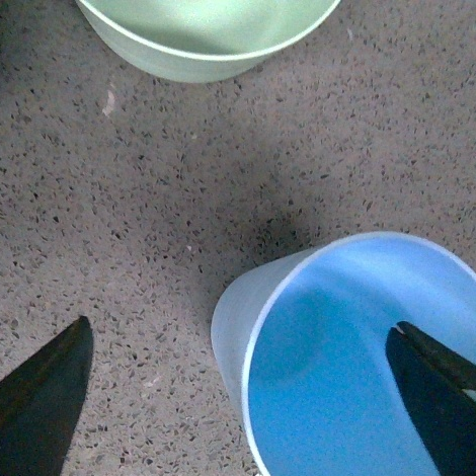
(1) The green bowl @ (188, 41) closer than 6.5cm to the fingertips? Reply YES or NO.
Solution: NO.
